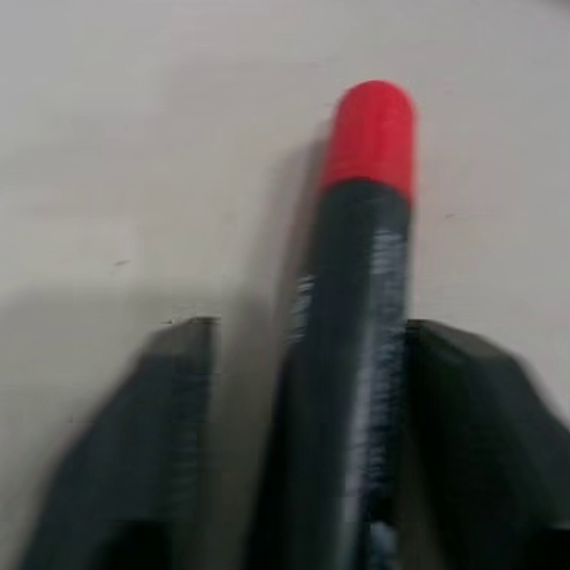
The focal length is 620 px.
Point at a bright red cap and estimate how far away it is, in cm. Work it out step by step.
Pixel: (372, 124)
Endpoints: (332, 132), (412, 142)
Apparent span = sqrt((412 - 332)**2 + (142 - 132)**2) = 81 px
Actual span ~ 1.6 cm
Distance from the camera = focal length * actual span / apparent span = 620 * 1.6 / 81 = 12.2 cm
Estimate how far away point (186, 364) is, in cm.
8.1
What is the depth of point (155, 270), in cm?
11.5
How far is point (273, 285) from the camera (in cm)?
11.0
